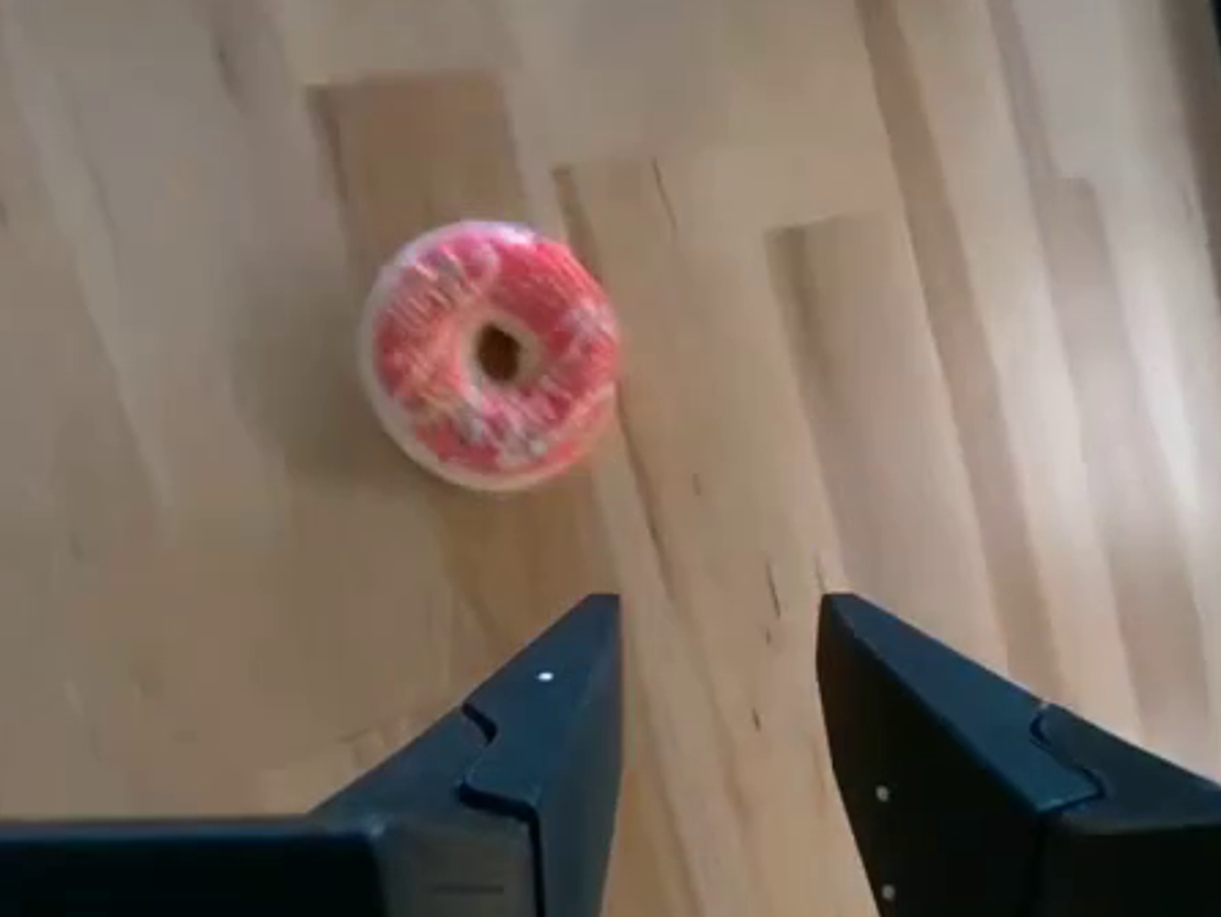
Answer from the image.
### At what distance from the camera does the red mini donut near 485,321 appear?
Roughly 16.2cm.

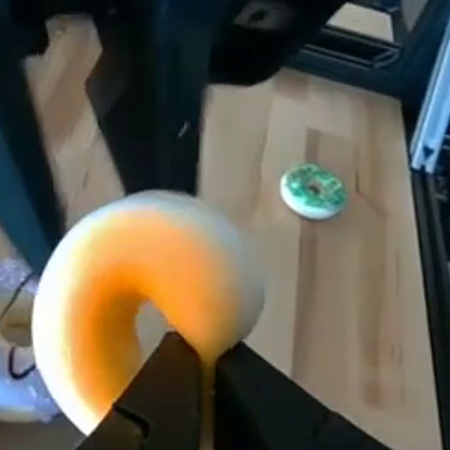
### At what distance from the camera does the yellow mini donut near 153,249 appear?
Roughly 10.4cm.

